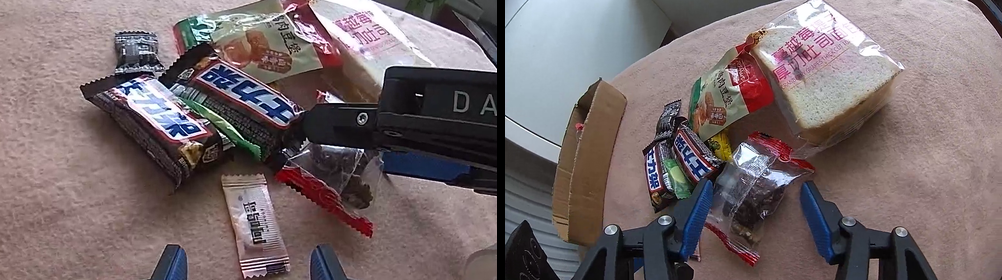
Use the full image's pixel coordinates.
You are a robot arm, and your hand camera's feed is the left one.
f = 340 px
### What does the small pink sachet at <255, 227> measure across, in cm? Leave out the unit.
2.0

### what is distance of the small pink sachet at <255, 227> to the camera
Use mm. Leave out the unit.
146

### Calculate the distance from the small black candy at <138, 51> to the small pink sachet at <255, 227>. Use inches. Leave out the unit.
4.7

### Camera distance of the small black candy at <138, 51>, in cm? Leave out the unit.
17.9

